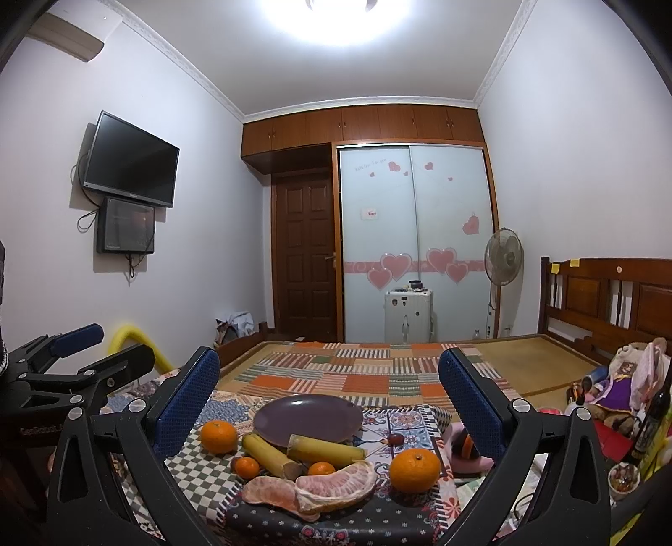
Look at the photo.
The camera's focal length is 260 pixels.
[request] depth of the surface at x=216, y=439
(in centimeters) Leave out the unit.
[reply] 31
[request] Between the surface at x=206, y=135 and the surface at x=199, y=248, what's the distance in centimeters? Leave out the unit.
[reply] 102
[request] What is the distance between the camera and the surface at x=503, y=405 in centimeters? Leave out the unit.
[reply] 6
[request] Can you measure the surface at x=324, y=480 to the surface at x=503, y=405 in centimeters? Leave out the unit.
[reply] 27
